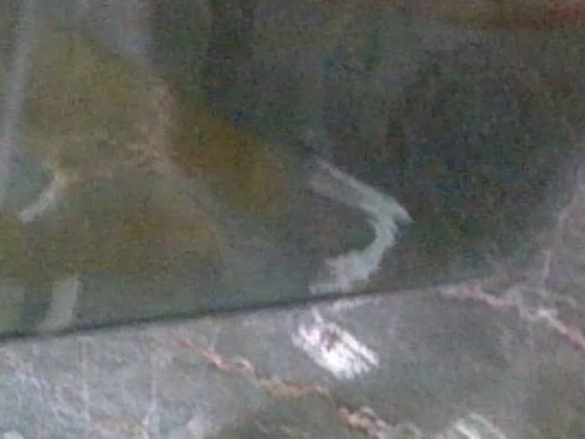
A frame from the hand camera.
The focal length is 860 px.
Question: what is distance of point <514, 387> to the camera
Tell me briefly.
Answer: 0.121 m from the camera.

Question: How far back from the lens is point <180, 387>? Tell me briefly.
Answer: I'd say 0.157 m.

Question: Who's closer to the camera, point <505, 361> or point <164, 409>? Tell me briefly.
Answer: That would be point <505, 361>.

Question: Find the depth of point <42, 376>. Tell me briefly.
Answer: Maybe 0.178 m.

Question: What depth does the camera see point <339, 394> at? Tell me briefly.
Answer: Looks like 0.138 m.

Question: depth from camera for point <271, 392>
Tell me briefly.
Answer: It's 0.146 m away.

Question: Point <164, 409> from point <514, 387>, distance? Tell me briefly.
Answer: I'd say 0.067 m.

